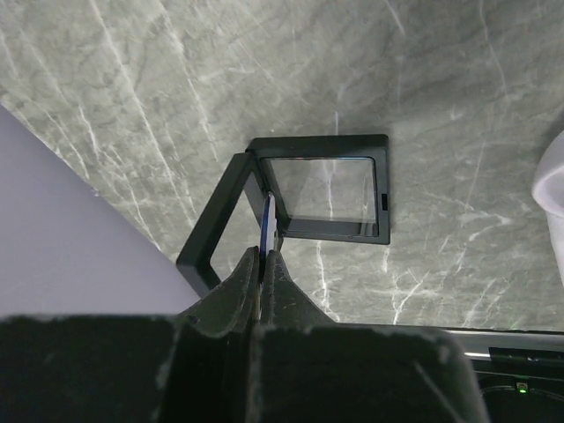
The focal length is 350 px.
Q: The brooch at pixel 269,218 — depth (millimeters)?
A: 146 millimeters
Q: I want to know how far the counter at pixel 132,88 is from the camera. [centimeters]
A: 17.7 centimeters
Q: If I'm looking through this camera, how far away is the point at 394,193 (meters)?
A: 0.181 meters
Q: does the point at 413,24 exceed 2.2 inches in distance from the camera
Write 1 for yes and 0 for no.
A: 1
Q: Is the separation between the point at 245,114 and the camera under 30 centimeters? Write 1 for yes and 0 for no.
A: 1
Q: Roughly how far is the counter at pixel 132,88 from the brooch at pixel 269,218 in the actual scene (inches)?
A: 4.1 inches
